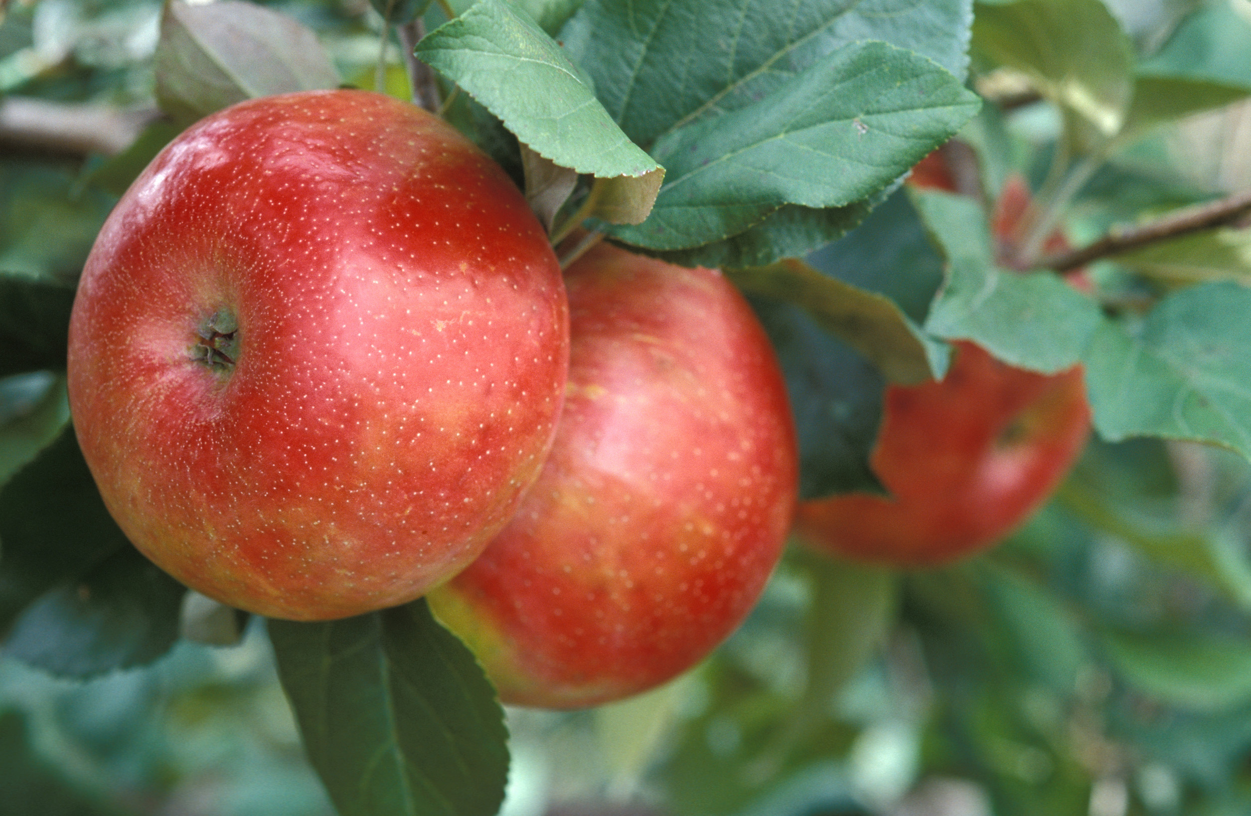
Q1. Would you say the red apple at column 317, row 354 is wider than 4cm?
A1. yes

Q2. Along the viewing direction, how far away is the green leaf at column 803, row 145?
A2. It's about 22.7cm away.

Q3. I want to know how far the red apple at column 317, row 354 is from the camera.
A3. 20.4cm.

